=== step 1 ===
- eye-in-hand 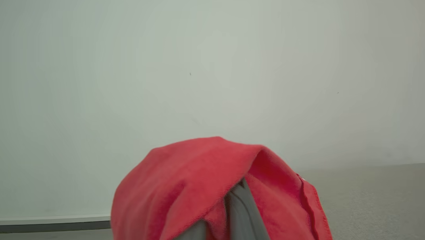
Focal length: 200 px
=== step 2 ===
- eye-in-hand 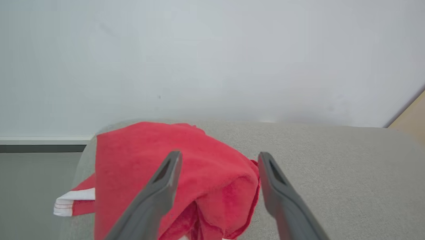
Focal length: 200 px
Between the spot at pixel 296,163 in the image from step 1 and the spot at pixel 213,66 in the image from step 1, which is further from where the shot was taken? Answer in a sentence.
From the camera's viewpoint, the farther of the spot at pixel 213,66 in the image from step 1 and the spot at pixel 296,163 in the image from step 1 is the spot at pixel 296,163 in the image from step 1.
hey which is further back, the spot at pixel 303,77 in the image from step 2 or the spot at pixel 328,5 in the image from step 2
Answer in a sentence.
Between the spot at pixel 303,77 in the image from step 2 and the spot at pixel 328,5 in the image from step 2, the more distant from the lens is the spot at pixel 303,77 in the image from step 2.
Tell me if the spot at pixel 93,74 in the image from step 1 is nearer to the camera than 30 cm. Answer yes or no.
no
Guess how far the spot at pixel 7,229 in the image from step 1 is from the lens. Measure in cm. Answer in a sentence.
Seen from the camera, the spot at pixel 7,229 in the image from step 1 lies at a depth of 68.8 cm.
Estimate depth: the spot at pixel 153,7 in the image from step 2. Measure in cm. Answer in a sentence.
Relative to the camera, the spot at pixel 153,7 in the image from step 2 sits at a depth of 47.7 cm.
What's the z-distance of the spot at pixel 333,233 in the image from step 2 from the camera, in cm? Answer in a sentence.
The camera is separated from the spot at pixel 333,233 in the image from step 2 by 25.4 cm.
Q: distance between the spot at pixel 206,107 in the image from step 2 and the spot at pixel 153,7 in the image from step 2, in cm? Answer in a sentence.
The straight-line distance between the spot at pixel 206,107 in the image from step 2 and the spot at pixel 153,7 in the image from step 2 is 30.1 cm.
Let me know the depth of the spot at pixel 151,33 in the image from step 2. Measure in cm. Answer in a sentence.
The spot at pixel 151,33 in the image from step 2 has a depth from the camera of 50.8 cm.
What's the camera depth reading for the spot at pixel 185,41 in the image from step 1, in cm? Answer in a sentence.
The distance between the lens and the spot at pixel 185,41 in the image from step 1 is 63.0 cm.
